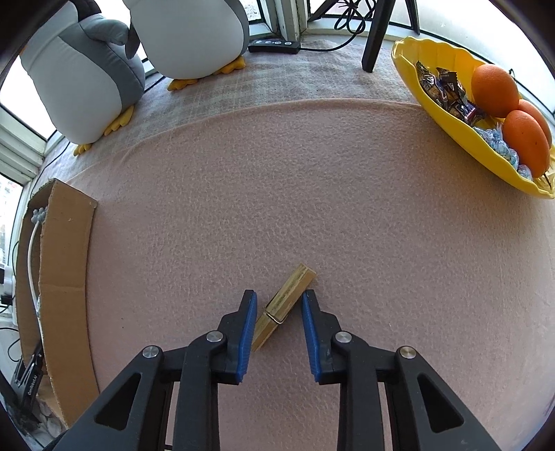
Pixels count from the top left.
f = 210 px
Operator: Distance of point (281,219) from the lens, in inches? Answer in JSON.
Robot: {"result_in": 5.5}
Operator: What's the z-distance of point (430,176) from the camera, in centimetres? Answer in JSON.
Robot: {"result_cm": 13.2}
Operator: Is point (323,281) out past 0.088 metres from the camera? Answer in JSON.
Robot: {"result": true}
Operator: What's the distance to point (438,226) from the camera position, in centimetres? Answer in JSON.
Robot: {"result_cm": 12.3}
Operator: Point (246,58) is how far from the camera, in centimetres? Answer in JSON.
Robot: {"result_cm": 19.8}
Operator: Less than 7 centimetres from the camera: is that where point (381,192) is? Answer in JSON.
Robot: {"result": false}
